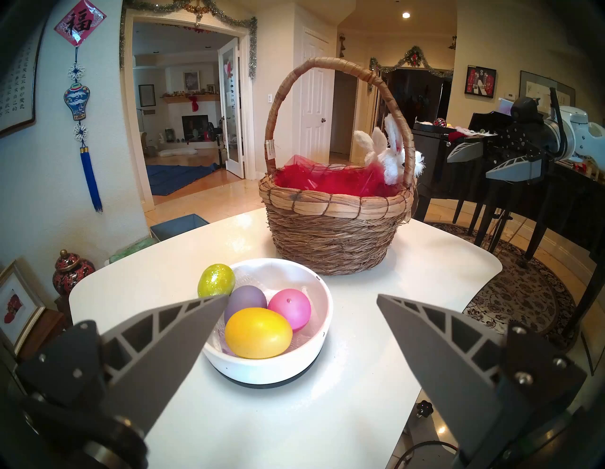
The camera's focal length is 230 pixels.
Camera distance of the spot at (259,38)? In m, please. 2.663m
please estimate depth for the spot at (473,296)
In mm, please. 304mm
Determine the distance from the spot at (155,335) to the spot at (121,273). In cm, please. 34.8cm
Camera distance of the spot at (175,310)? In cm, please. 8.1cm
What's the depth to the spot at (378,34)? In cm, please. 365.8cm
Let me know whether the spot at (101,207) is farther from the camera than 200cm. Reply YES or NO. NO
